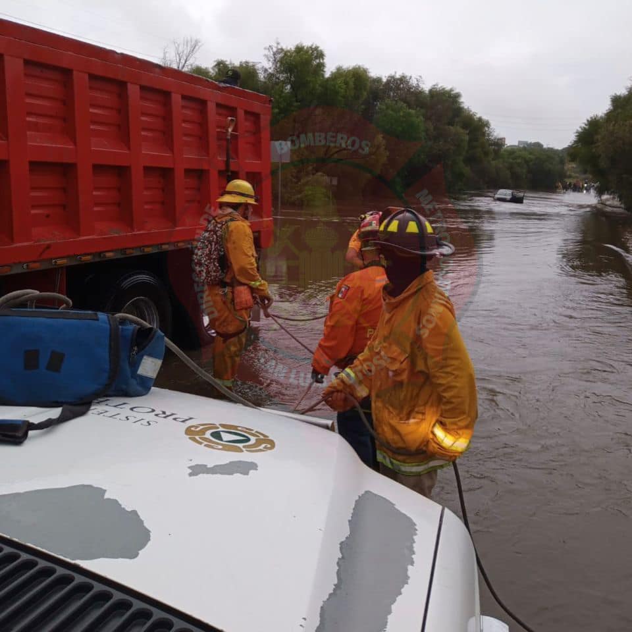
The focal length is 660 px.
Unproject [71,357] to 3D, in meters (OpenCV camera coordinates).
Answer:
(-0.81, 0.14, 2.19)

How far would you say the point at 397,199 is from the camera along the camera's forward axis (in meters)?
45.6

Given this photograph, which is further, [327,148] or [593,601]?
[327,148]

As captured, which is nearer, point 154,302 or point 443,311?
point 443,311

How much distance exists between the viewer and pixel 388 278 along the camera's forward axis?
9.09ft

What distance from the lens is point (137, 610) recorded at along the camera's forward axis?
1211 mm

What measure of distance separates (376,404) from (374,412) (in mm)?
44

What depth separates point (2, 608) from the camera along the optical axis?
1179 mm

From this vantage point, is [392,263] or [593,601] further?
[593,601]

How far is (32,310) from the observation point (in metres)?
2.27

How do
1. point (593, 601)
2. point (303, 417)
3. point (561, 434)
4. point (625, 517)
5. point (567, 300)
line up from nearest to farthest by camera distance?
point (303, 417), point (593, 601), point (625, 517), point (561, 434), point (567, 300)

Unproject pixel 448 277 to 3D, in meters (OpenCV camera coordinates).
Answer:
(2.76, -0.80, 13.69)

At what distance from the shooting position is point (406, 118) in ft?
132

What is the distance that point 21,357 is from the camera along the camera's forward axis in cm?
216

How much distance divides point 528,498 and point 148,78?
447 cm

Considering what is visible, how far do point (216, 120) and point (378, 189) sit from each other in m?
39.4

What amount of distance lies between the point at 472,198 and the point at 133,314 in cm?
5961

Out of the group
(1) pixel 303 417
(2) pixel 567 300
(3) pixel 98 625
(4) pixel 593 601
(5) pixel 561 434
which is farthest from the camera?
(2) pixel 567 300

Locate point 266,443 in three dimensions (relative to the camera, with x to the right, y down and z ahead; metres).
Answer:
(-0.15, 0.39, 2.01)

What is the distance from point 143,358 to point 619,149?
124 ft

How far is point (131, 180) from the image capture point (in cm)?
554

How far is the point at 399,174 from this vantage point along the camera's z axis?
4375cm

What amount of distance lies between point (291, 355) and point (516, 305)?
15.9 ft
